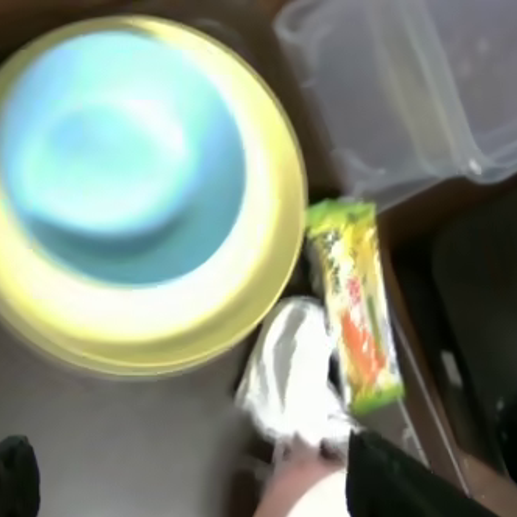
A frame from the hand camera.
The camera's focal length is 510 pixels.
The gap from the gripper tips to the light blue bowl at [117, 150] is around 21.2 cm.
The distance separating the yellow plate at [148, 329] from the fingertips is 18.5 cm.
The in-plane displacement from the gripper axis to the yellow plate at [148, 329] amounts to 2.0 cm left and 7.4 cm down.
